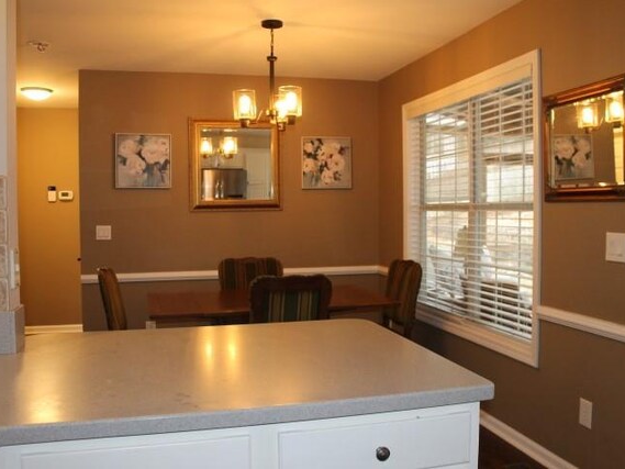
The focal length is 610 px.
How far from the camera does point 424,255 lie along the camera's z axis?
178 inches

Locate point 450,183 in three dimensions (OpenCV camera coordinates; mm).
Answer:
(924, -337, 4095)

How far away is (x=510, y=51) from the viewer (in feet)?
10.9

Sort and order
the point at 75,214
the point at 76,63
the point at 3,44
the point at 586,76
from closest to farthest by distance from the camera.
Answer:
1. the point at 3,44
2. the point at 586,76
3. the point at 76,63
4. the point at 75,214

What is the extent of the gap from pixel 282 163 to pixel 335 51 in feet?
3.57

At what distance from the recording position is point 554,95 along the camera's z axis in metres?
2.96

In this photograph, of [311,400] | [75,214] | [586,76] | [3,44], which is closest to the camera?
[311,400]

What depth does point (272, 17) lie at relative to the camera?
11.4 ft

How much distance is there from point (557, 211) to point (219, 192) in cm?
267

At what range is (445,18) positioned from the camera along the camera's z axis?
3482mm

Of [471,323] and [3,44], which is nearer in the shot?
[3,44]

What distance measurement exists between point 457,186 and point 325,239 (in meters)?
1.41

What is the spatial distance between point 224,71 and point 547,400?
327 centimetres

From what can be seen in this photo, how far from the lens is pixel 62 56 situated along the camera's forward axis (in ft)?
13.9

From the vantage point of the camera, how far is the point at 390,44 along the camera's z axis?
403 centimetres

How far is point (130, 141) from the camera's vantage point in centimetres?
465

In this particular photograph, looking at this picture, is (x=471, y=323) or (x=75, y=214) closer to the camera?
(x=471, y=323)

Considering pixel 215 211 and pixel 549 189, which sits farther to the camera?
pixel 215 211

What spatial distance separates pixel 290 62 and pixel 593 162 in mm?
2456

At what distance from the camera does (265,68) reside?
4.69 m

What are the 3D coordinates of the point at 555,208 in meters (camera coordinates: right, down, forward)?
(1.17, -0.13, 2.97)

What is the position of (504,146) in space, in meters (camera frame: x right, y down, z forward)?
(1.08, -0.50, 3.46)

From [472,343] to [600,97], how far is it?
5.59ft
